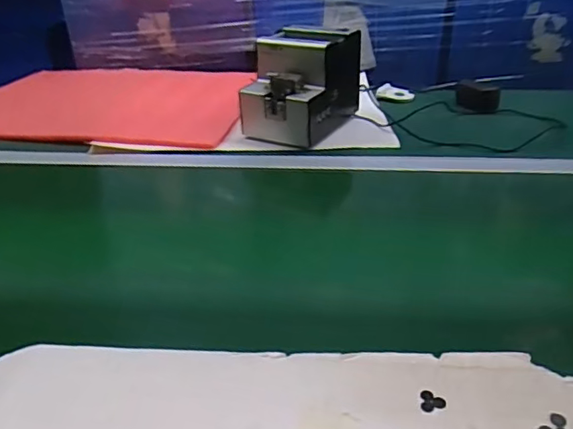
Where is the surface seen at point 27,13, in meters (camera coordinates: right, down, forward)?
(-1.007, -0.783, 2.084)

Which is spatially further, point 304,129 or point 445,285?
point 445,285

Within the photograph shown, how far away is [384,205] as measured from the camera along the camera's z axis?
1.22 metres

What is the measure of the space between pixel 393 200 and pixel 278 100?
50.1 cm

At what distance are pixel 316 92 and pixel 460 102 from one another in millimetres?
338

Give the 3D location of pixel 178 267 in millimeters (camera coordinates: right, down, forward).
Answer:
(-264, 128, 1306)

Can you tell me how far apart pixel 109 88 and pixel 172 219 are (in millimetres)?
343

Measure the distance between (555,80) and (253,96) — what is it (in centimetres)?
73.0

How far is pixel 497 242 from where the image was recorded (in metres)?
1.22

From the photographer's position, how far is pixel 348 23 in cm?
113.4

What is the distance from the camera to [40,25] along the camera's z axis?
2.11 meters

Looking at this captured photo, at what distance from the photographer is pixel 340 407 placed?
1.308 ft

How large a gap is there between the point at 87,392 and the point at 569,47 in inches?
44.78

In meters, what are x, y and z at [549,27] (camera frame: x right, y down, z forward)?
(0.545, -0.387, 1.108)

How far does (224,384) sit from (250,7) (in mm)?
910

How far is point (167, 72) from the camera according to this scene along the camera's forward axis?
121.0 centimetres

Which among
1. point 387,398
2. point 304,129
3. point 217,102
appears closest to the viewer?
point 387,398

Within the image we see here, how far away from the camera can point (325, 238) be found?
4.046 ft

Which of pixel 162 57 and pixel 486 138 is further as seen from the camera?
pixel 162 57

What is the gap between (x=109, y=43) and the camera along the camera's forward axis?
1.17 m

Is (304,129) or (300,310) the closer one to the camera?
(304,129)

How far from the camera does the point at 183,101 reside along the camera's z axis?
3.720 feet

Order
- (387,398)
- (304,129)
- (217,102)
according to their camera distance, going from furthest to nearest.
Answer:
(217,102) > (304,129) > (387,398)
